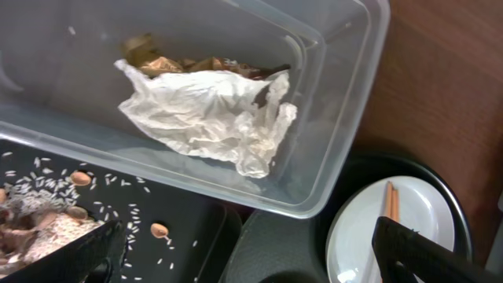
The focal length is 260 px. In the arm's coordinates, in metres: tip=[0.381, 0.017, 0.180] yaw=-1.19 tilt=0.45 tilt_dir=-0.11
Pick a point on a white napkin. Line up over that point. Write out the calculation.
White napkin: pixel (192, 109)
Spot straight below the gripper: (214, 164)
Offset right in the picture ≈ -0.021 m
Offset up in the picture ≈ 0.055 m
Picture right, in the arm's axes = (cos(yaw), sin(yaw)) = (cos(-1.19), sin(-1.19)) = (0.372, -0.928)
Picture up, in the arm's axes = (-sin(yaw), cos(yaw)) = (0.928, 0.372)
Move = offset right · picture right + offset up · picture up = -0.021 · (0.372, -0.928) + 0.055 · (0.928, 0.372) = (0.043, 0.040) m
Goal = tip + move = (0.381, 0.017) + (0.043, 0.040) = (0.424, 0.057) m
Length of the move = √(0.043² + 0.040²) = 0.059 m
Lined up already (within 0.02 m)? 0.059 ≥ 0.02, so no
